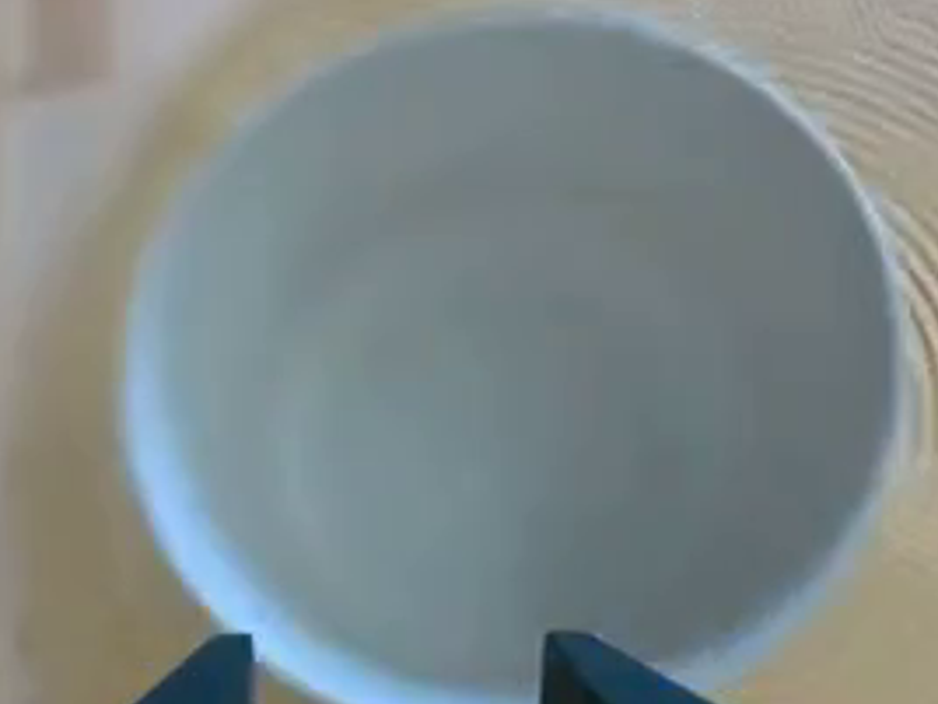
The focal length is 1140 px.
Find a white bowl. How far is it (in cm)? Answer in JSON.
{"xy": [516, 369], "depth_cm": 30.9}
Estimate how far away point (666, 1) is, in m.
0.330
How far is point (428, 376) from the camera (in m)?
0.313
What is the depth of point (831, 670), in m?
0.279
